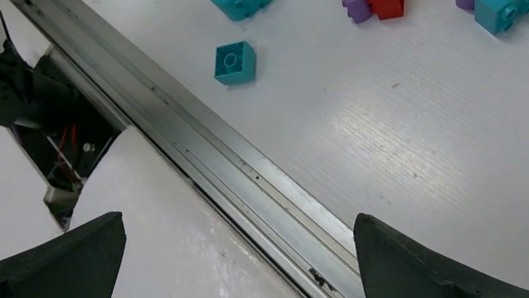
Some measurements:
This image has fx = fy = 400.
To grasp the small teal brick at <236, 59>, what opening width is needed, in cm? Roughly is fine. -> 4
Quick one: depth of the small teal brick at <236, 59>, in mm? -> 366
